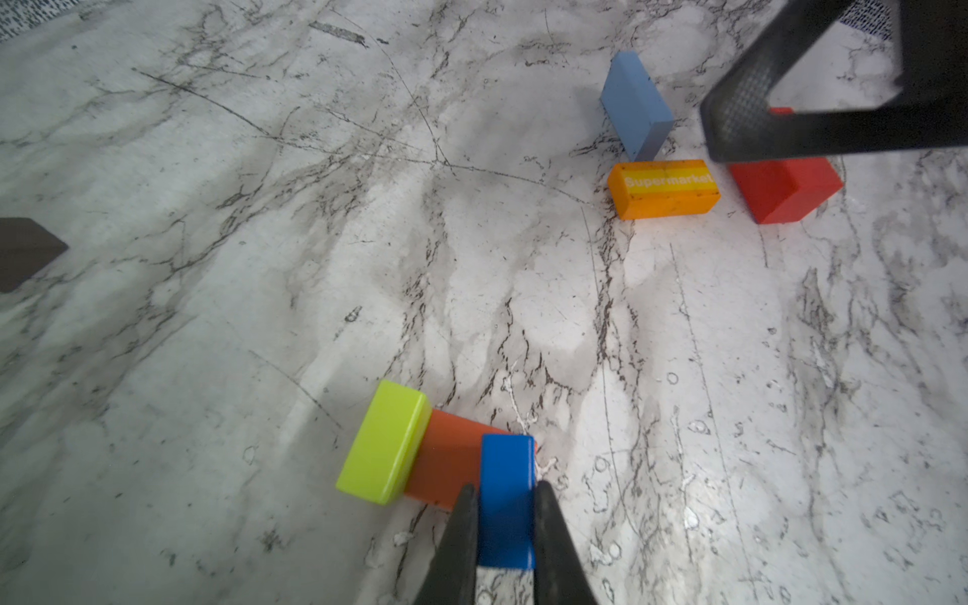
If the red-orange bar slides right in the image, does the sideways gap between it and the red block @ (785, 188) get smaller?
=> yes
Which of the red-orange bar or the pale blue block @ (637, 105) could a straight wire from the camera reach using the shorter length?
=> the red-orange bar
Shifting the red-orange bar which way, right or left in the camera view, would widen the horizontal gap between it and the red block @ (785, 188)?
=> left
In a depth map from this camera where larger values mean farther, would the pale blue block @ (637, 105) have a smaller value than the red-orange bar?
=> no
